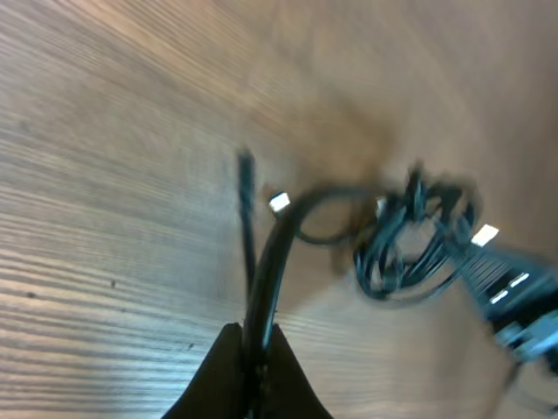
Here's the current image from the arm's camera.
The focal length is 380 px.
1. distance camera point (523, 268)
0.312 meters
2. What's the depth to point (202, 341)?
0.274 meters
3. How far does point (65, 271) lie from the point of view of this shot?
0.199 meters
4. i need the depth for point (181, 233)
0.239 meters
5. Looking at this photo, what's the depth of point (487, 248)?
0.327 meters
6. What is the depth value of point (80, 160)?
0.189 meters
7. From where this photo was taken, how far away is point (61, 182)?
0.186 meters
